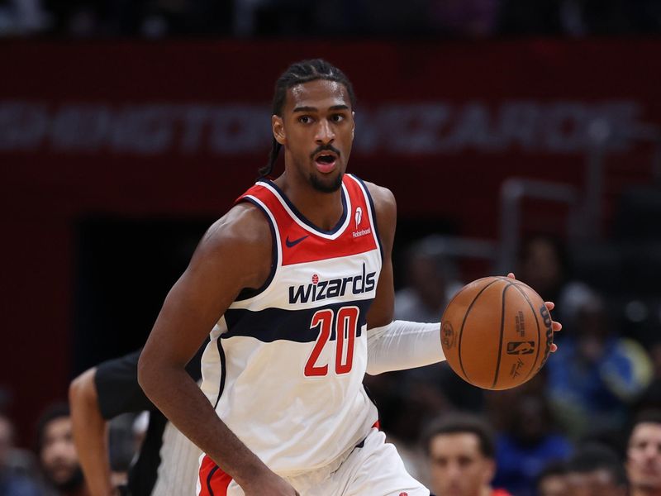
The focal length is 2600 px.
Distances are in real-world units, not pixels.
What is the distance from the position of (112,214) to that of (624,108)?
5.80m

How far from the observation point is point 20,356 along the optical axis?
26.4 m

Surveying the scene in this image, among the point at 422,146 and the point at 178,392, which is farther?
the point at 422,146

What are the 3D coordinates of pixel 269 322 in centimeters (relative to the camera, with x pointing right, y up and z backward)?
(-20, -25, -862)

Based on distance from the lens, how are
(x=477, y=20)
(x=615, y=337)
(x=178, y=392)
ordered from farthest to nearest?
1. (x=477, y=20)
2. (x=615, y=337)
3. (x=178, y=392)

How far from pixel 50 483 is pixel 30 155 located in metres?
10.8

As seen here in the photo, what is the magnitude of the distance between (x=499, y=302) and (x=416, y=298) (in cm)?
1179

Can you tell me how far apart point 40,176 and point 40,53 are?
133 cm

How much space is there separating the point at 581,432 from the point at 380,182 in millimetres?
6298

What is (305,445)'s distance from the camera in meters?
8.80

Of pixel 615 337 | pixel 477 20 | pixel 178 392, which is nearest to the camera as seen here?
pixel 178 392

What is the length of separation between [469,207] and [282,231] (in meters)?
15.1

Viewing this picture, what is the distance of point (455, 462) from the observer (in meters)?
13.2

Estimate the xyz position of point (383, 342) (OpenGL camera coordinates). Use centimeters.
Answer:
(20, -35, -970)

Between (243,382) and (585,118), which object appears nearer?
(243,382)

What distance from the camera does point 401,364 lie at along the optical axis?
31.4 feet

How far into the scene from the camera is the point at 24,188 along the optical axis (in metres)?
25.8

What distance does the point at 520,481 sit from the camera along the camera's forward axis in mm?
16844

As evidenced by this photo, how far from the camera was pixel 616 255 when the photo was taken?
2150 centimetres

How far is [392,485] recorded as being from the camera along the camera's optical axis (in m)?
8.88

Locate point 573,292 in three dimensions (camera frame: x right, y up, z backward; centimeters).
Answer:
(188, -34, -2017)

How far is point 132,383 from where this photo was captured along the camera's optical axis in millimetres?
10516

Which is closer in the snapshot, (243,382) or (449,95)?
(243,382)
